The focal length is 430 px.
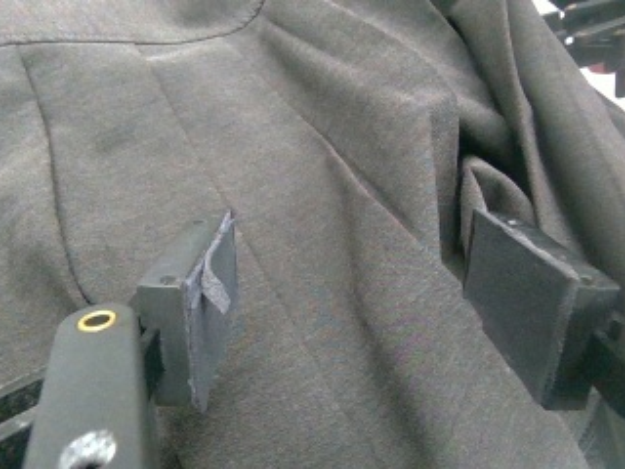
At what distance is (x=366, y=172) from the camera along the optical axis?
0.574 ft

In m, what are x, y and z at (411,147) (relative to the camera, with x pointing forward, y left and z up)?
(0.162, -0.037, 0.033)

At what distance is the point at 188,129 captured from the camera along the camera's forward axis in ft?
0.623

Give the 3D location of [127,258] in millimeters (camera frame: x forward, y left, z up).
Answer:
(145, 63, -8)

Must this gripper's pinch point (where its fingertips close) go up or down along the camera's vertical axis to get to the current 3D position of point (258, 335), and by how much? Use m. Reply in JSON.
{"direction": "down", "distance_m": 0.033}

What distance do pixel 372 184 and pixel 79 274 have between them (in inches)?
4.36

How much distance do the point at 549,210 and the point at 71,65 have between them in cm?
21.9

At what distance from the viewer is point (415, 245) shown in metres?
0.149

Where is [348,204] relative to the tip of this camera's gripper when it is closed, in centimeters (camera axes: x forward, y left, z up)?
(5.9, -0.6, 1.4)

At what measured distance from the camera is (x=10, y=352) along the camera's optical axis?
0.420 ft

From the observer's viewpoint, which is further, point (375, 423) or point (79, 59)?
point (79, 59)

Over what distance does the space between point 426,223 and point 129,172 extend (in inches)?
4.64

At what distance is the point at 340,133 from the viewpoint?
0.187 m

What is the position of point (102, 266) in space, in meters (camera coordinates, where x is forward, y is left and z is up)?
(0.139, 0.069, -0.011)

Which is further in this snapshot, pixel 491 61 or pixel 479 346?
pixel 491 61

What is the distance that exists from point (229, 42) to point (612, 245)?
8.07 inches

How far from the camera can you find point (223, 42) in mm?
228

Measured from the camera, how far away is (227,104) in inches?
7.98

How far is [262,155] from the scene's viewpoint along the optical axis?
7.49 inches

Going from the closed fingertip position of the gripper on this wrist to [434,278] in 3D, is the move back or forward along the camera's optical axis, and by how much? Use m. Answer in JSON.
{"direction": "forward", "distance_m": 0.034}

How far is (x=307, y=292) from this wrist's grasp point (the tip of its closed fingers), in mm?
53

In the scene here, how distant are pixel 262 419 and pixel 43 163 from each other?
0.404ft

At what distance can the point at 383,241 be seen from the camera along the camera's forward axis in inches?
6.00

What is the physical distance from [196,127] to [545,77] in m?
0.157
